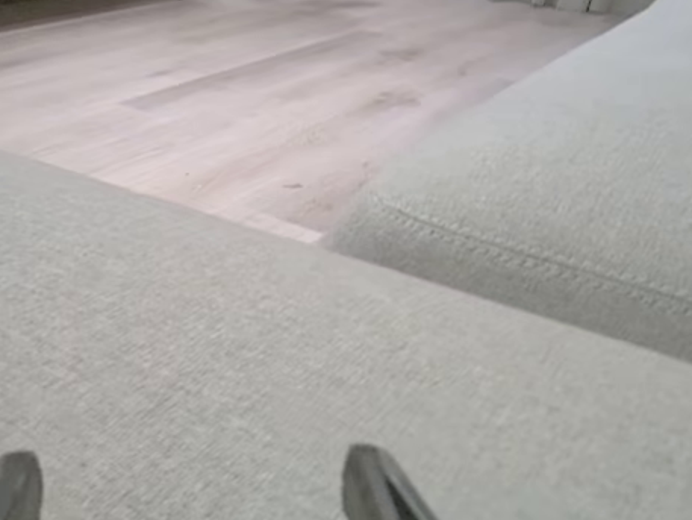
depth offset point 624,64 relative to point 405,206 - 26.9 centimetres
camera-to-point 197,59 distance - 221.8 centimetres
Euclidean distance point 624,64 to point 679,294 - 38.0 centimetres
